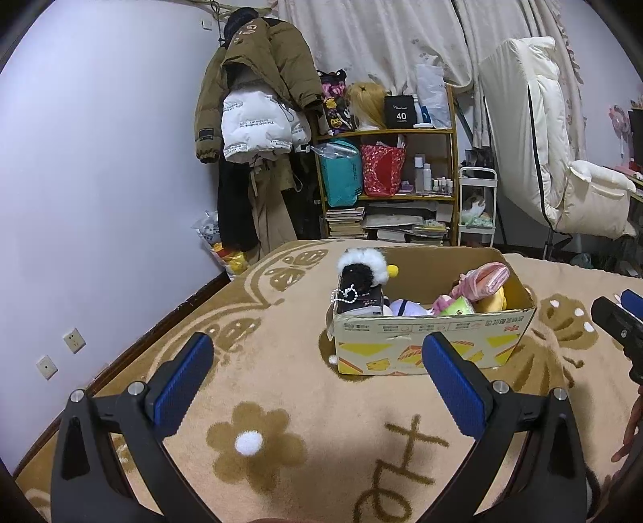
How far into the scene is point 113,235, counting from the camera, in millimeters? It's roughly 803 millimeters from the lens.
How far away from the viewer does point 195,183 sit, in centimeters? About 115 centimeters from the camera.
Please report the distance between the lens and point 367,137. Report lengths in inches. Depth: 42 inches.
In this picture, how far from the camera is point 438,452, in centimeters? Maybe 18 centimeters.
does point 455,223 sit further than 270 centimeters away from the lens Nope.
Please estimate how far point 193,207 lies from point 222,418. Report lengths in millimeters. Roughly 1166 millimeters.
